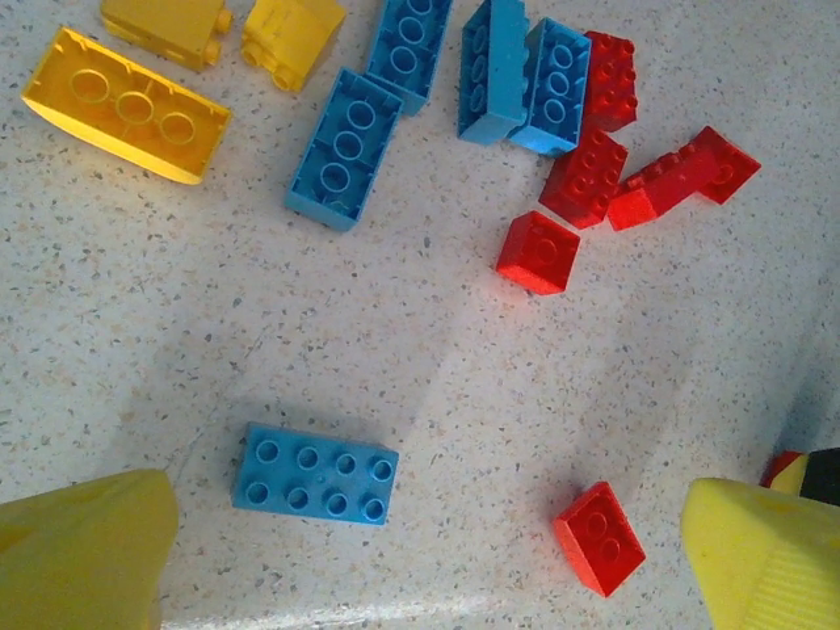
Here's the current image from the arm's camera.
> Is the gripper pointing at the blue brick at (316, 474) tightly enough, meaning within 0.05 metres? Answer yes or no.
No.
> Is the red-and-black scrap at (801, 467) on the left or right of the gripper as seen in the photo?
right
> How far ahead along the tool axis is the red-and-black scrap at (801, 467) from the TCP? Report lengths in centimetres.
15.2
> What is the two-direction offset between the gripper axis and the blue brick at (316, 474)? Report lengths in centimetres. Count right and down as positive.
(-4.5, 8.0)
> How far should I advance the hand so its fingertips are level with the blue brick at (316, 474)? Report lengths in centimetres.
8.7
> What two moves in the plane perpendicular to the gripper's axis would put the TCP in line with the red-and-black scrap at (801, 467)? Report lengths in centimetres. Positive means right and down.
(21.2, 13.5)
